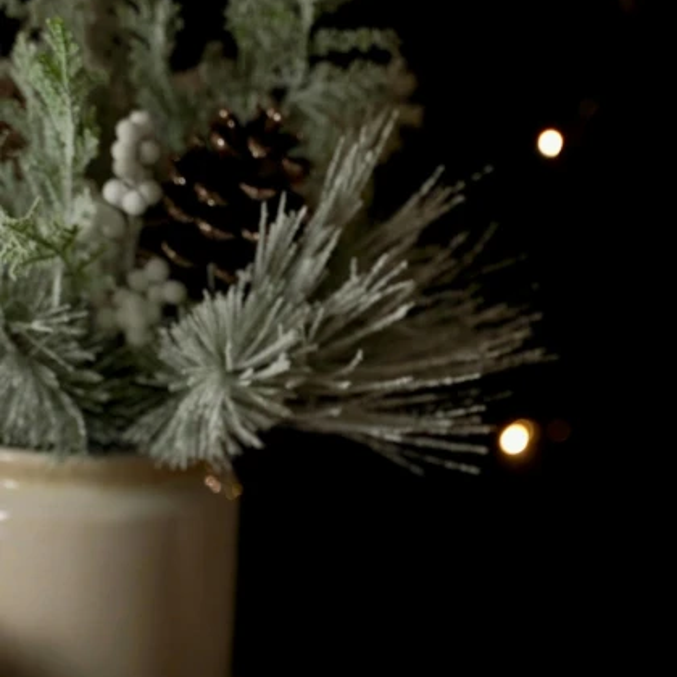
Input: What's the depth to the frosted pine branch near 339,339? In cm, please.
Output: 101.5 centimetres
